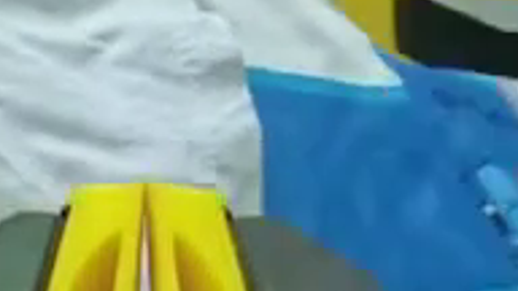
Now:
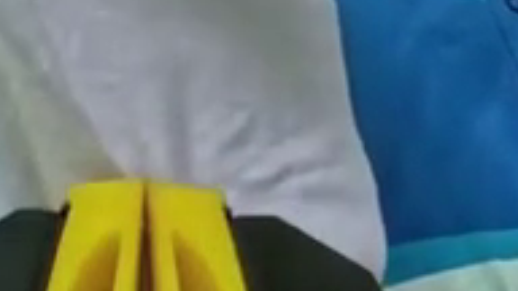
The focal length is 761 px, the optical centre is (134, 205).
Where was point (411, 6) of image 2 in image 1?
[341, 119]
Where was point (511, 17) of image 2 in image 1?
[442, 112]
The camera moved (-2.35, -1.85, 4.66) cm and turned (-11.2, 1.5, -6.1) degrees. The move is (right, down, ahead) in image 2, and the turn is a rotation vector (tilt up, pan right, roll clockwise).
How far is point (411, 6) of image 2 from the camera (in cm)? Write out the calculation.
Match in image 1: (341, 119)
Lens distortion: too large to triangulate
Depth: about 34.3 cm
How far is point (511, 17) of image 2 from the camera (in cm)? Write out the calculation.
Match in image 1: (442, 112)
Lens distortion: too large to triangulate
Depth: about 40.1 cm
